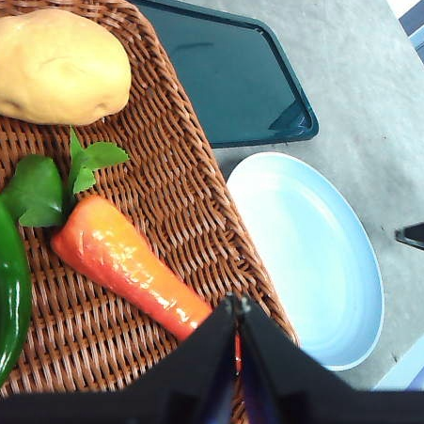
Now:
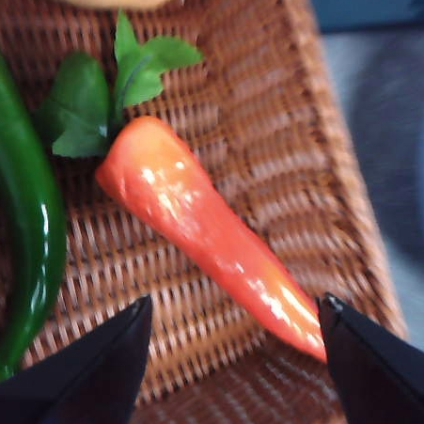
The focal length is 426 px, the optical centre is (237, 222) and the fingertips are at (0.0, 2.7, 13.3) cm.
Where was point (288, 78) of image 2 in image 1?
[192, 169]
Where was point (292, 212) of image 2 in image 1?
[206, 265]
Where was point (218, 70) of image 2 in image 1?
[136, 168]
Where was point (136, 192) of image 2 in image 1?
[92, 248]
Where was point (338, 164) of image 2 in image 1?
[236, 224]
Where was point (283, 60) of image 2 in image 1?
[187, 157]
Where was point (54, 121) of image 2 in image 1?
[17, 204]
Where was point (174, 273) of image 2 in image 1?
[114, 323]
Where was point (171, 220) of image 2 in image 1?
[120, 269]
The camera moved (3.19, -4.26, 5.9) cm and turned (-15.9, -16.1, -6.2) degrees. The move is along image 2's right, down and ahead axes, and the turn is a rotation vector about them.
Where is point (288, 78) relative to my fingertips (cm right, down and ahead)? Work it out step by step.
In image 1: (192, 169)
Lens distortion: small
With the camera's turn undone = (192, 169) rotated by (15.9, 16.1, 6.2) degrees = (328, 41)
Disparity in x = 328 - 288 = 40 px
Pixels from centre = 328 - 237 = 91 px
Depth = (focal length · move right - pixels from centre · move ahead) / disparity = (426 · 3.19 - 91 · 5.9) / 40 = (1358.94 - 536.9) / 40 = 822.04 / 40 = 20.6 cm
Right of the camera = (x - centre x) · depth / focal length = (288 - 237) · 20.6 / 426 = 2.5 cm
Down from the camera = (y - centre y) · depth / focal length = (78 - 222) · 20.6 / 426 = -7.0 cm
From the fingertips = (right, down, depth) - fingertips = (2.5, -7.0, 20.6) - (0.0, 2.7, 13.3) = (2.5, -9.7, 7.3) cm
Between the fingers? no
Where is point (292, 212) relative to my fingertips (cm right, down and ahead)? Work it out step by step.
In image 1: (206, 265)
Lens distortion: small
With the camera's turn undone = (206, 265) rotated by (15.9, 16.1, 6.2) degrees = (330, 148)
Disparity in y = 148 - 212 = -64 px
Pixels from centre = 148 - 222 = -74 px
Depth = (focal length · move down - pixels from centre · move ahead) / disparity = (426 · (-4.26) - (-74) · 5.9) / (-64) = (-1814.76 - (-436.6)) / (-64) = -1378.16 / (-64) = 21.5 cm
Right of the camera = (x - centre x) · depth / focal length = (292 - 237) · 21.5 / 426 = 2.8 cm
Down from the camera = (y - centre y) · depth / focal length = (212 - 222) · 21.5 / 426 = -0.5 cm
From the fingertips = (right, down, depth) - fingertips = (2.8, -0.5, 21.5) - (0.0, 2.7, 13.3) = (2.8, -3.2, 8.2) cm
Between the fingers? no
